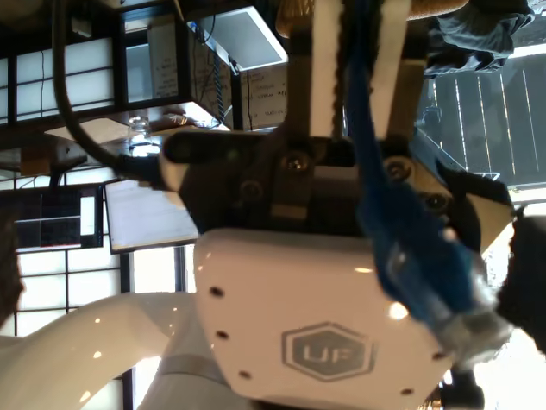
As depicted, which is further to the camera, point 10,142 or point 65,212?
point 65,212

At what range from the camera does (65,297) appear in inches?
101.86

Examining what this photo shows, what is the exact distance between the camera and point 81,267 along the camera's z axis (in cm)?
257.4

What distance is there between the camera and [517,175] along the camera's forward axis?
9.104 ft

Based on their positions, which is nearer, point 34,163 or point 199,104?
point 199,104

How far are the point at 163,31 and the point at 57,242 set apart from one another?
44.32 inches

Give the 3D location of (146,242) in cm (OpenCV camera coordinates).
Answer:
(-53.1, 15.5, 219.7)

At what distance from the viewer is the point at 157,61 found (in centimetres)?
258.7

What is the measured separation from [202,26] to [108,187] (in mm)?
922

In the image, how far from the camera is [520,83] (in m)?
2.753

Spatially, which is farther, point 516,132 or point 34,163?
point 516,132

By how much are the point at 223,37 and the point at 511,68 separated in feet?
5.627

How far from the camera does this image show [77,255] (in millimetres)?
2587

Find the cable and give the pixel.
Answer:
[367, 153]

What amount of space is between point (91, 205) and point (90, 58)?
0.780 m

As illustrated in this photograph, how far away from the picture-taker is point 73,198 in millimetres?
2360

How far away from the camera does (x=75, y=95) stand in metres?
2.601

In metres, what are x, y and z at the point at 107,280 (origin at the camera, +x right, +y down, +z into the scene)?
(-0.792, 0.359, 2.518)
